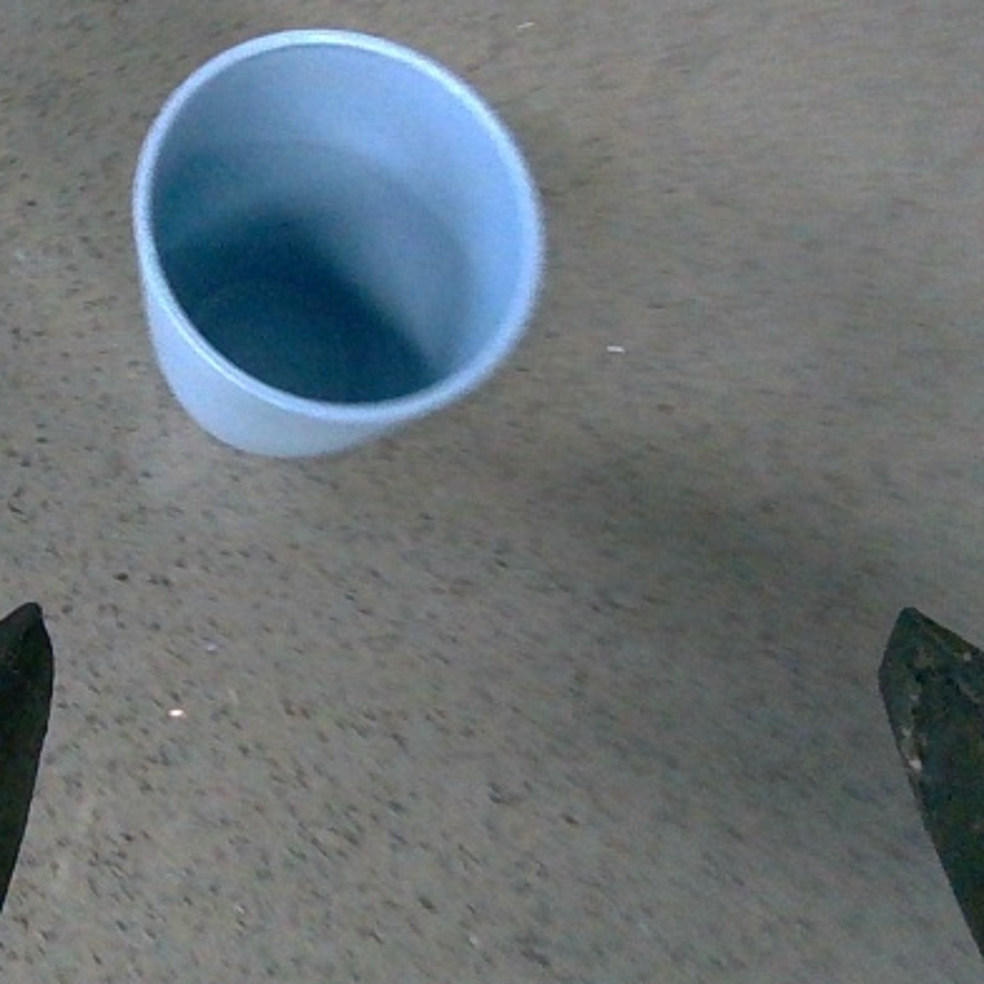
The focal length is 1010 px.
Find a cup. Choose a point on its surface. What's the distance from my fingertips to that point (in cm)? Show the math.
Where the fingertips would meet: at (456, 645), depth ~ 10.2 cm
Cup: at (337, 219), depth ~ 25.2 cm
Ahead = object depth - fingertip depth = 25.2 - 10.2 = 15.0 cm
Right of the fingertips ~ -1.7 cm
Down from the fingertips ~ -7.5 cm
Total distance = sqrt(ahead**2 + right**2 + down**2) = sqrt(15.0**2 + (-1.7)**2 + (-7.5)**2) = 16.9 cm
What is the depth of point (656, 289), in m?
0.32
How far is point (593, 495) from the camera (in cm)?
29.8
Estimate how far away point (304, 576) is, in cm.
27.3
